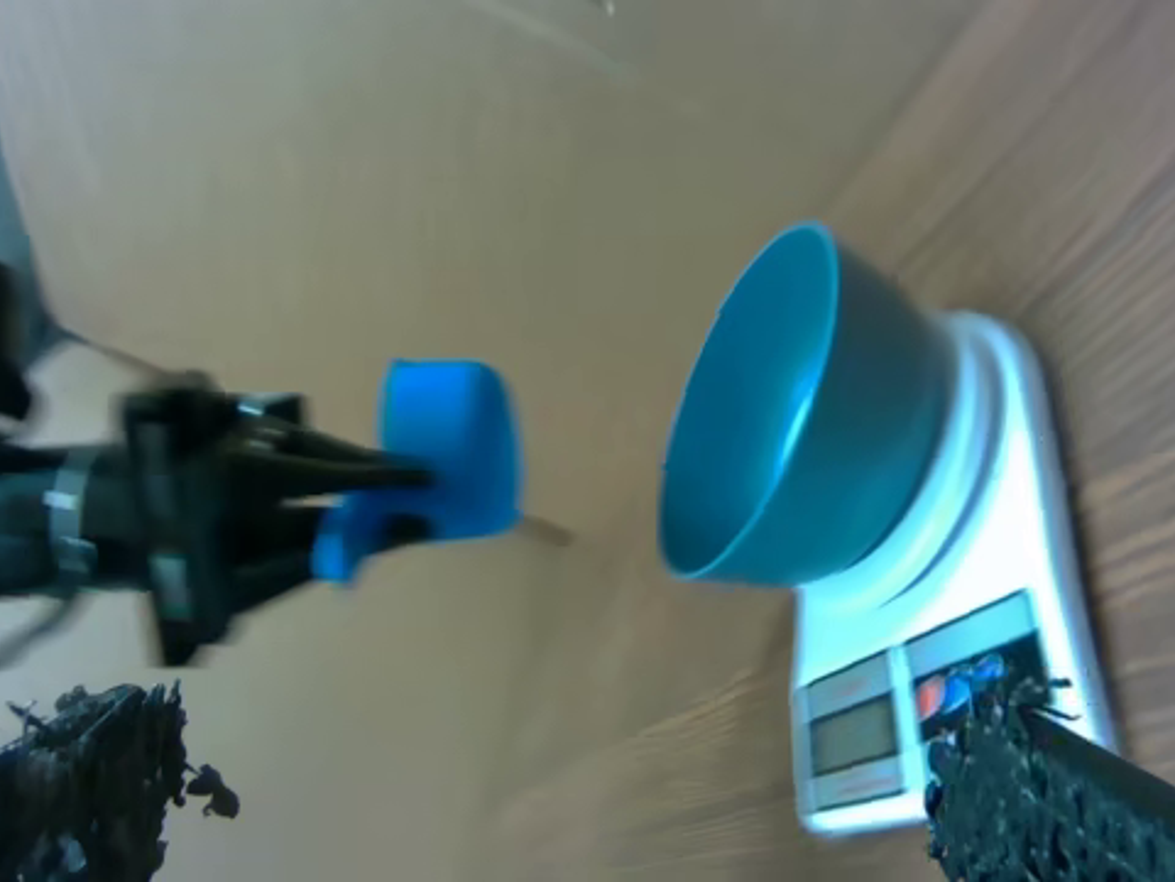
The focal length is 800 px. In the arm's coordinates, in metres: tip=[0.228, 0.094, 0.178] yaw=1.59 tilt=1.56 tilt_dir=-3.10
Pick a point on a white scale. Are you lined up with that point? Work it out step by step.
White scale: at (960, 596)
Spot straight below the gripper: right of the image
Offset right in the image ≈ -0.038 m
Offset up in the image ≈ 0.161 m
Image right, in the arm's axes = (cos(yaw), sin(yaw)) = (cos(1.59), sin(1.59)) = (-0.019, 1.000)
Image up, in the arm's axes = (-sin(yaw), cos(yaw)) = (-1.000, -0.019)
Move = offset right × image right + offset up × image up = -0.038 × (-0.019, 1.000) + 0.161 × (-1.000, -0.019) = (-0.160, -0.041) m
Target = tip + move = (0.228, 0.094) + (-0.160, -0.041) = (0.068, 0.053) m
Distance to move = √((-0.160)² + (-0.041)²) = 0.165 m
Lined up (within 0.02 m)? 0.165 ≥ 0.02, so no
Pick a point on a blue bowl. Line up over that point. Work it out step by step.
Blue bowl: at (813, 403)
Spot straight below the gripper: right of the image
Offset right in the image ≈ -0.003 m
Offset up in the image ≈ 0.194 m
Image right, in the arm's axes = (cos(yaw), sin(yaw)) = (cos(1.59), sin(1.59)) = (-0.019, 1.000)
Image up, in the arm's axes = (-sin(yaw), cos(yaw)) = (-1.000, -0.019)
Move = offset right × image right + offset up × image up = -0.003 × (-0.019, 1.000) + 0.194 × (-1.000, -0.019) = (-0.194, -0.007) m
Target = tip + move = (0.228, 0.094) + (-0.194, -0.007) = (0.034, 0.087) m
Distance to move = √((-0.194)² + (-0.007)²) = 0.194 m
Lined up before moving (within 0.02 m)? 0.194 ≥ 0.02, so no
